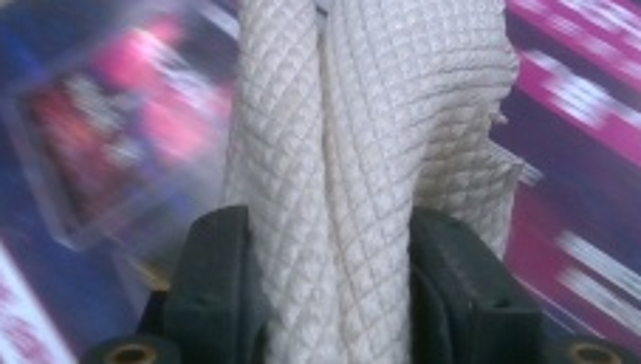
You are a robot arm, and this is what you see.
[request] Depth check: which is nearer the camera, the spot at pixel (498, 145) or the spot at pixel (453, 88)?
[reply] The spot at pixel (453, 88).
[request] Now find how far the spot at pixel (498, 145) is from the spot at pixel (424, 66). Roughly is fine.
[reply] Roughly 2 in.
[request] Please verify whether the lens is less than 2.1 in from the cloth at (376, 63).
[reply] No.
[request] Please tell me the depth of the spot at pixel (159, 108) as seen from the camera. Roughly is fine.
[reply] Roughly 5 in.
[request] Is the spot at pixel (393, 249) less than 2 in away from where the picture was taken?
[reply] No.
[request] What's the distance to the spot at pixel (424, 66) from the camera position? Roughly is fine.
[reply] Roughly 4 in.
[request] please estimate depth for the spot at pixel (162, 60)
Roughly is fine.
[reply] Roughly 5 in.
